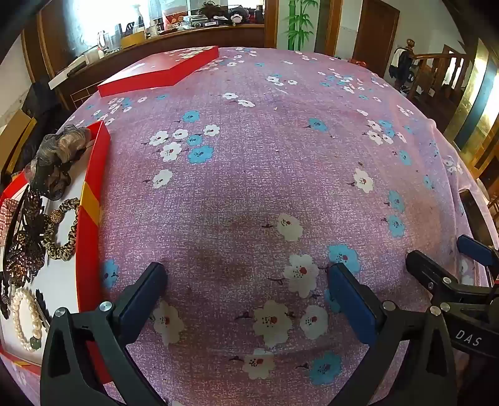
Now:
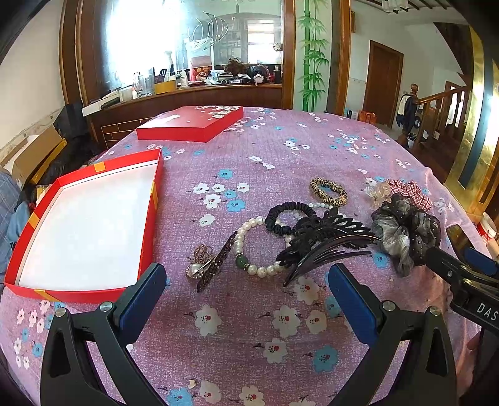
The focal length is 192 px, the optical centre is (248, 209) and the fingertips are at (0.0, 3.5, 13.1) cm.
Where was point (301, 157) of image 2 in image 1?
[287, 93]
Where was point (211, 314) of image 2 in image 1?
[170, 316]
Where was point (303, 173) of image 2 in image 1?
[290, 108]
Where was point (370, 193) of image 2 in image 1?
[374, 138]
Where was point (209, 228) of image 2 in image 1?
[164, 189]
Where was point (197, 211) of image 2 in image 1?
[151, 167]
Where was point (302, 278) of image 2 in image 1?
[295, 256]
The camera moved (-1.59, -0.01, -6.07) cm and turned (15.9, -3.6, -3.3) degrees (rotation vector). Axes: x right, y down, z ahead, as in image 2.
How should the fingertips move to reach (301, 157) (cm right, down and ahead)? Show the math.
Same point in image 1: (287, 93)
Lens distortion: too large to triangulate
Depth by eye ≈ 34.3 cm
Right of the camera ≈ 10.0 cm
Down from the camera ≈ -9.6 cm
From the fingertips = (right, down, depth) - fingertips = (10.0, -9.6, 34.3) - (0.0, 3.5, 13.1) = (10.0, -13.1, 21.2) cm
If I closed now, would that point be between the fingertips? no
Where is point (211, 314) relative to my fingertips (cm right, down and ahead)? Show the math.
Same point in image 1: (170, 316)
Lens distortion: large, but it mostly cancels out here
With the camera's turn undone = (170, 316) rotated by (-15.9, 3.6, 3.3) degrees = (159, 390)
Parallax in y = 390 - 314 = 76 px
Pixels from centre = 390 - 209 = 181 px
Depth = (focal length · move down - pixels from centre · move ahead) / parallax = (192 · (-0.01) - 181 · (-6.07)) / 76 = (-1.92 - (-1098.67)) / 76 = 1096.75 / 76 = 14.4 cm
Right of the camera ≈ -3.1 cm
Down from the camera ≈ 9.0 cm
From the fingertips = (right, down, depth) - fingertips = (-3.1, 9.0, 14.4) - (0.0, 3.5, 13.1) = (-3.1, 5.5, 1.3) cm
If I closed now, would that point be between the fingertips? no
